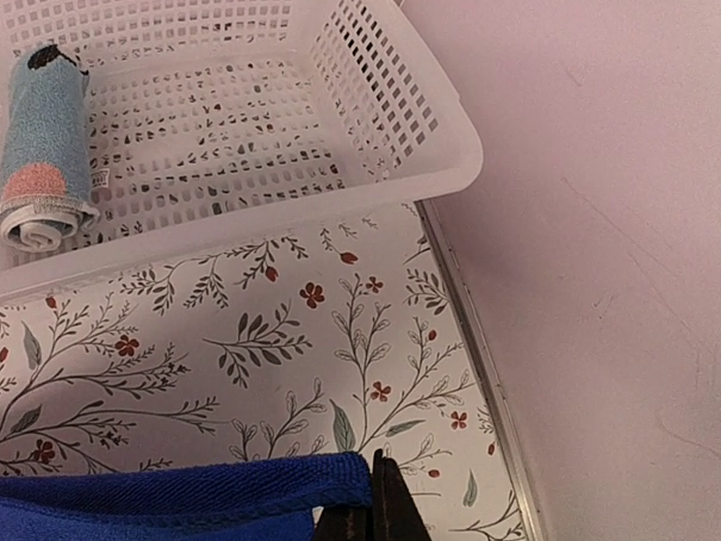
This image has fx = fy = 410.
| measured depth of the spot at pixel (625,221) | 21 cm. |
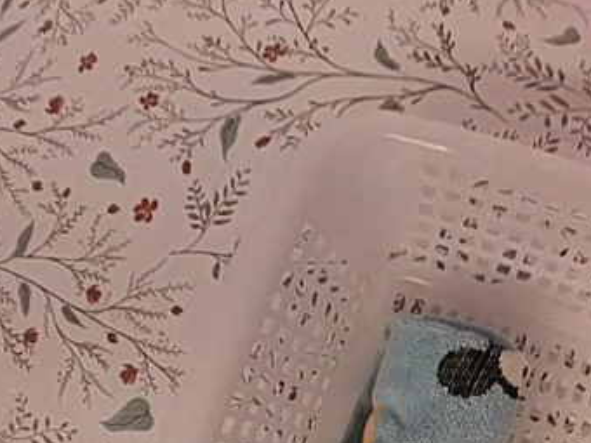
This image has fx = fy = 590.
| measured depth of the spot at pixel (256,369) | 22 cm. |
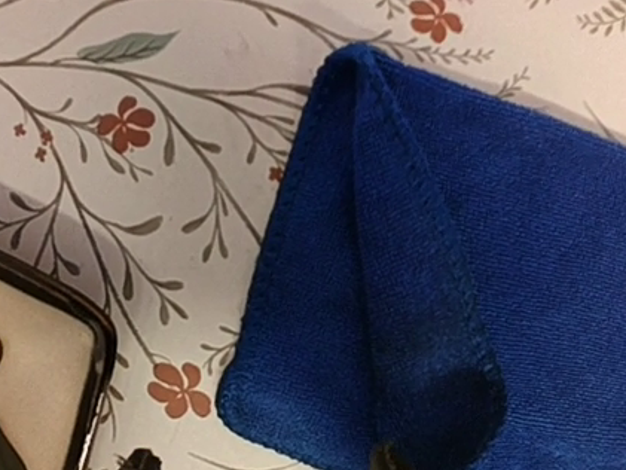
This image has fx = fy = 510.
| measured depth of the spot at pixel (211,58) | 13 cm. |
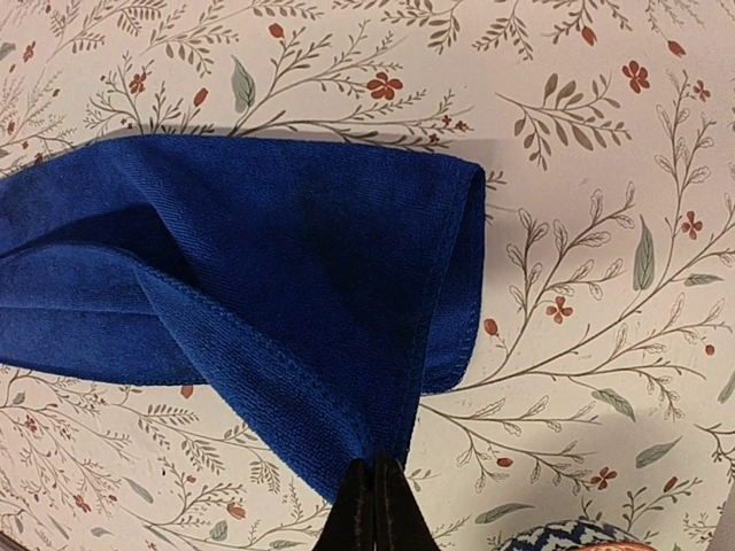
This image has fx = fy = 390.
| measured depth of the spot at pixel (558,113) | 15 cm. |
